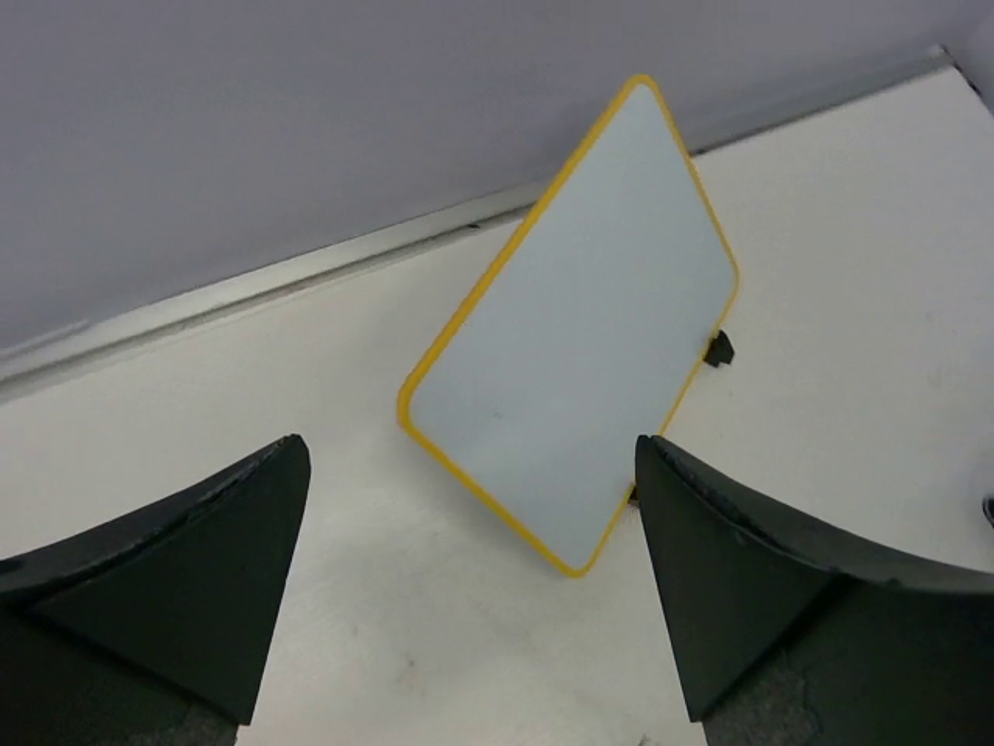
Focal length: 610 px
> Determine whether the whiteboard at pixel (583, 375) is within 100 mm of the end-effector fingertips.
no
